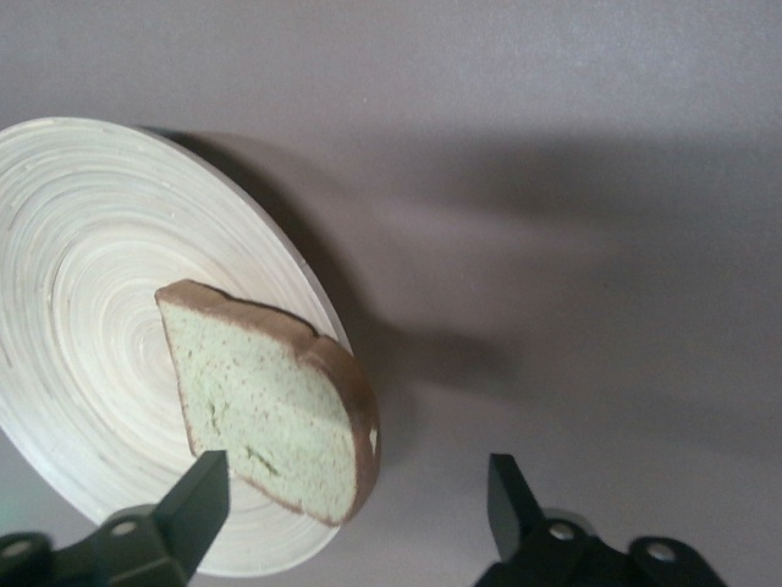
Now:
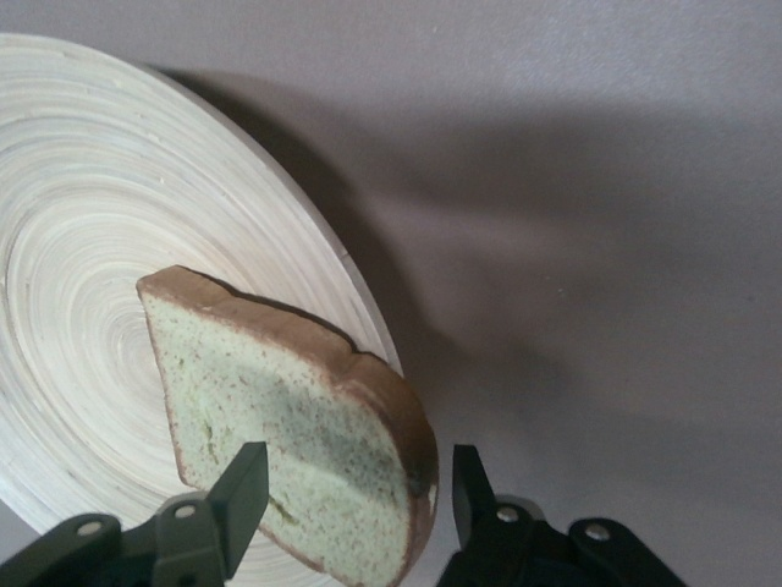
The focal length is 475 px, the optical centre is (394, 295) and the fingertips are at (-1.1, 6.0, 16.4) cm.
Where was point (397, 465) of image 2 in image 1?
[343, 413]
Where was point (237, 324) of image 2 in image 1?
[229, 319]
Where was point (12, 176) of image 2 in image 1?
[60, 216]
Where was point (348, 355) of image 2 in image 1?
[310, 337]
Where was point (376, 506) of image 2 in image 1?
[333, 449]
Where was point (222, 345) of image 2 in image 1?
[220, 336]
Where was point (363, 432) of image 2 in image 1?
[319, 390]
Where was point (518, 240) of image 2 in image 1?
[438, 248]
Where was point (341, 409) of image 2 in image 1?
[303, 375]
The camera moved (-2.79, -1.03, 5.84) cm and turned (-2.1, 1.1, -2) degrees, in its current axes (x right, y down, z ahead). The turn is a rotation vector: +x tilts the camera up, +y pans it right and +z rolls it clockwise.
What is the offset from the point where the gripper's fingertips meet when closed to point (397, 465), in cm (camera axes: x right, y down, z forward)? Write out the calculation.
Match in image 1: (343, 413)
Lens distortion: small
Corrected for the turn = (343, 413) rotated by (2.1, -1.1, 2) degrees = (330, 393)
Disparity in y = 393 - 465 = -72 px
Pixels from centre = 393 - 295 = 98 px
Depth = (focal length * move down - pixels from centre * move ahead) / disparity = (475 * (-1.03) - 98 * 5.84) / (-72) = (-489.25 - 572.32) / (-72) = -1061.57 / (-72) = 14.7 cm
Right of the camera = (x - centre x) * depth / focal length = (397 - 394) * 14.7 / 475 = 0.1 cm
Down from the camera = (y - centre y) * depth / focal length = (465 - 295) * 14.7 / 475 = 5.3 cm
From the fingertips = (right, down, depth) - fingertips = (0.1, 5.3, 14.7) - (-1.1, 6.0, 16.4) = (1.2, -0.7, -1.7) cm
Would closing now pinch that exact spot? yes
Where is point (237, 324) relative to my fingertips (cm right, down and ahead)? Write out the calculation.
Match in image 1: (229, 319)
Lens distortion: small
Corrected for the turn = (229, 319) rotated by (2.1, -1.1, 2) degrees = (218, 296)
Disparity in y = 296 - 324 = -28 px
Pixels from centre = 296 - 295 = 1 px
Depth = (focal length * move down - pixels from centre * move ahead) / disparity = (475 * (-1.03) - 1 * 5.84) / (-28) = (-489.25 - 5.84) / (-28) = -495.09 / (-28) = 17.7 cm
Right of the camera = (x - centre x) * depth / focal length = (237 - 394) * 17.7 / 475 = -5.9 cm
Down from the camera = (y - centre y) * depth / focal length = (324 - 295) * 17.7 / 475 = 1.1 cm
From the fingertips = (right, down, depth) - fingertips = (-5.9, 1.1, 17.7) - (-1.1, 6.0, 16.4) = (-4.8, -4.9, 1.3) cm
Would closing now pinch that exact spot? no
